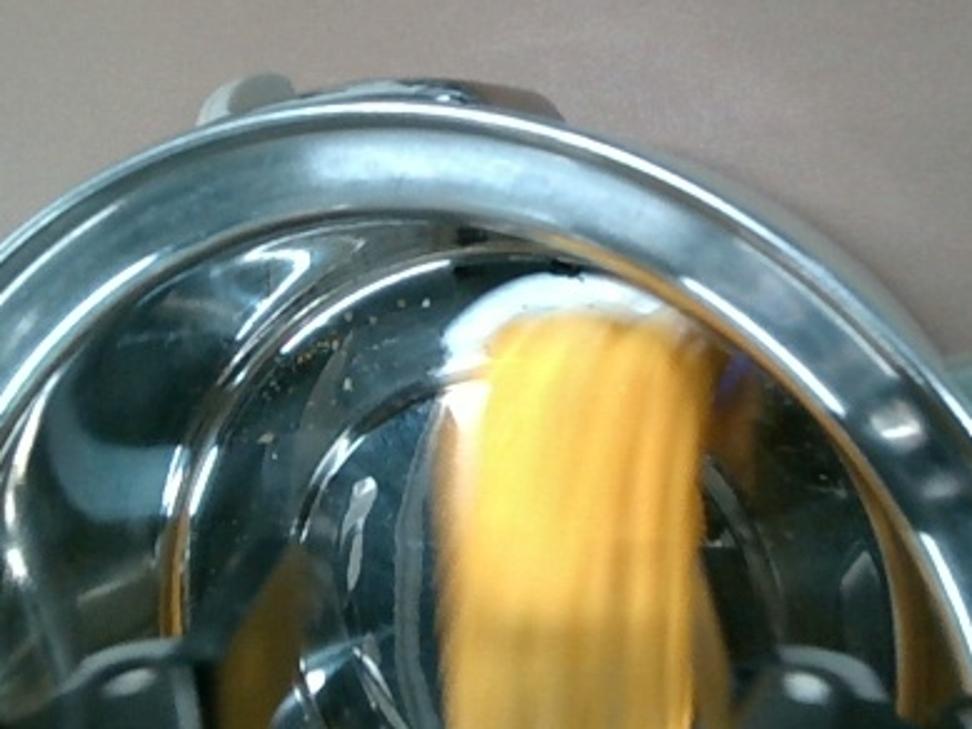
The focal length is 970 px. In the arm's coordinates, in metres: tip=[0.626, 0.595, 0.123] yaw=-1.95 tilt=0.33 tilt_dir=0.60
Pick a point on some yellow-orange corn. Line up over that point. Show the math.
Yellow-orange corn: at (573, 562)
Where the gripper would land: (507, 585)
Offset right in the image ≈ 0.011 m
Offset up in the image ≈ 0.004 m
Image right, in the arm's axes = (cos(yaw), sin(yaw)) = (cos(-1.95), sin(-1.95)) = (-0.370, -0.929)
Image up, in the arm's axes = (-sin(yaw), cos(yaw)) = (0.929, -0.370)
Move = offset right · image right + offset up · image up = 0.011 · (-0.370, -0.929) + 0.004 · (0.929, -0.370) = (0.000, -0.012) m
New position = tip + move = (0.626, 0.595) + (0.000, -0.012) = (0.626, 0.583) m
Distance to move = √(0.000² + (-0.012)²) = 0.012 m
Lined up before moving (within 0.02 m)? 0.012 < 0.02, so yes
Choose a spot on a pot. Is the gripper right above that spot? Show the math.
Pot: at (513, 148)
Where the gripper would land: (507, 585)
Offset right in the image ≈ 0.007 m
Offset up in the image ≈ 0.074 m
Image right, in the arm's axes = (cos(yaw), sin(yaw)) = (cos(-1.95), sin(-1.95)) = (-0.370, -0.929)
Image up, in the arm's axes = (-sin(yaw), cos(yaw)) = (0.929, -0.370)
Move = offset right · image right + offset up · image up = 0.007 · (-0.370, -0.929) + 0.074 · (0.929, -0.370) = (0.066, -0.034) m
New position = tip + move = (0.626, 0.595) + (0.066, -0.034) = (0.692, 0.561) m
Distance to move = √(0.066² + (-0.034)²) = 0.074 m
Lined up (within 0.02 m)? 0.074 ≥ 0.02, so no
